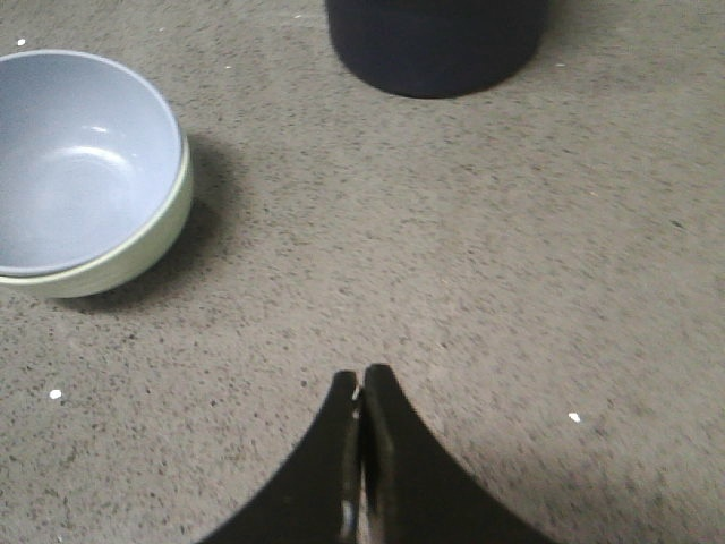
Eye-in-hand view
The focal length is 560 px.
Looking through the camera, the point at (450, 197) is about 0.343 m away.
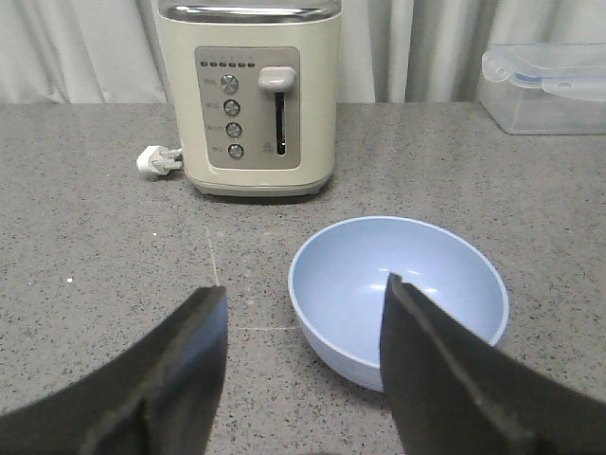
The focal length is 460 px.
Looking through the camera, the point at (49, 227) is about 0.430 m away.
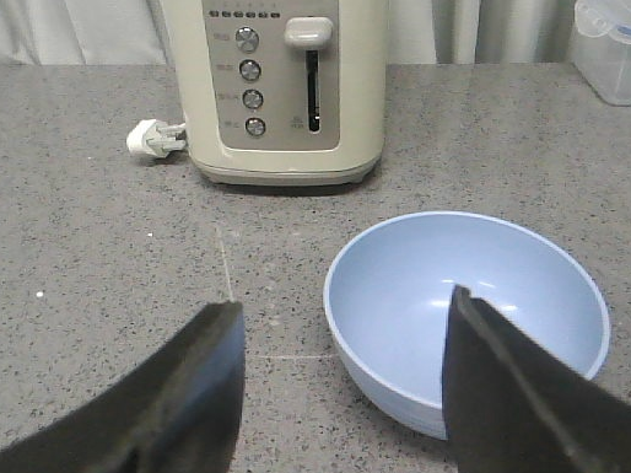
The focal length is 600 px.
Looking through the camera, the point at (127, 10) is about 0.622 m away.
